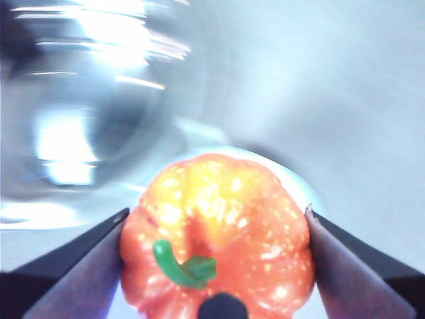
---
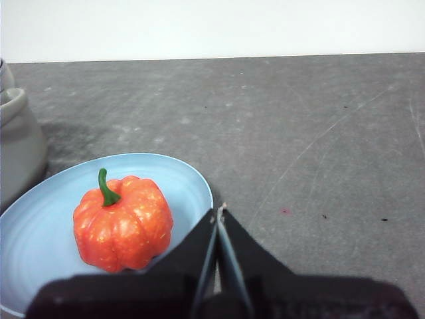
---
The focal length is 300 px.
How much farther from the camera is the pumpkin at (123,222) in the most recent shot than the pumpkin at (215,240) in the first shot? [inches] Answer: 4.9 in
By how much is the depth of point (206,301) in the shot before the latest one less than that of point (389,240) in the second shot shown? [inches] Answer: 6.6 in
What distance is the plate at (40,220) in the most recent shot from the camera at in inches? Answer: roughly 11.8 in
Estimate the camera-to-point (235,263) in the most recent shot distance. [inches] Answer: roughly 3.3 in
